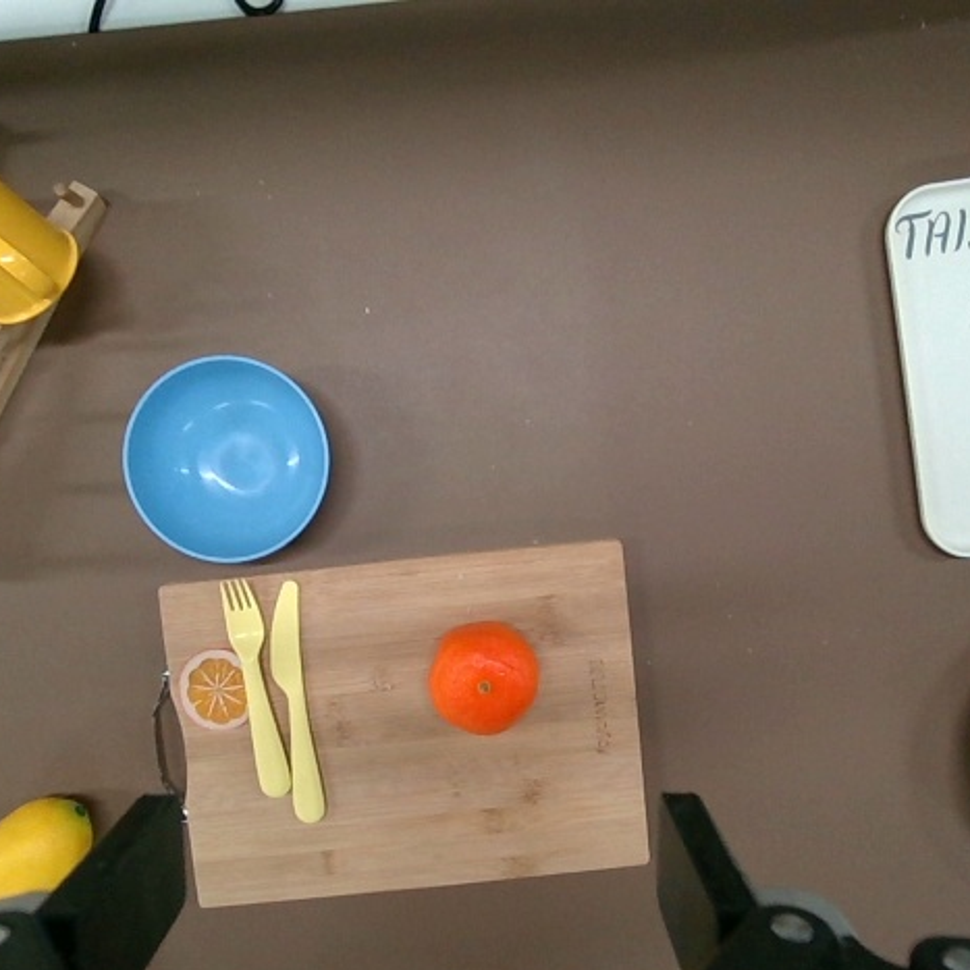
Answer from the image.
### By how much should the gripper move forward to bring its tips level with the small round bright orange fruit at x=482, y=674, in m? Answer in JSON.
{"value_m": 0.345}

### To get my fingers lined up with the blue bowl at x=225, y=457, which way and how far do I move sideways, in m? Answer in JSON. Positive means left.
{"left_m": 0.165}

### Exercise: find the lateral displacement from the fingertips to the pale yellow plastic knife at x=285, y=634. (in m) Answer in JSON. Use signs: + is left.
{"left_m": 0.124}

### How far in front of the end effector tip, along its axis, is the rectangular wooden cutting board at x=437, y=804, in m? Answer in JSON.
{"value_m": 0.401}

